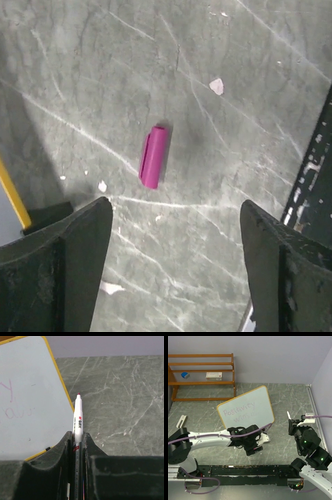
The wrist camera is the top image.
* **gripper advance needed to reach the little pink cap at (152, 157):** 52 mm
* **the little pink cap at (152, 157) L-R distance from jaws:** left by 18 mm
